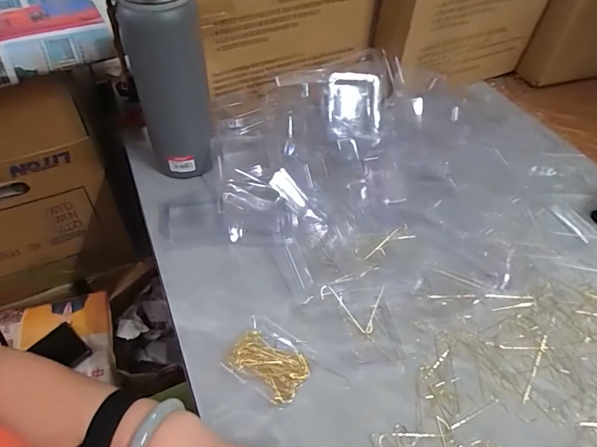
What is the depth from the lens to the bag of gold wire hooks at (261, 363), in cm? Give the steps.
Edge pixels: (237, 338), (302, 385)
Physical size across the view ~ 7.4 cm
Size in the image = sqrt((302 - 237)**2 + (385 - 338)**2) = 80 px
Focal length ~ 420 px
Depth = focal length * physical size / size in the image = 420 * 7.4 / 80 = 38.9 cm
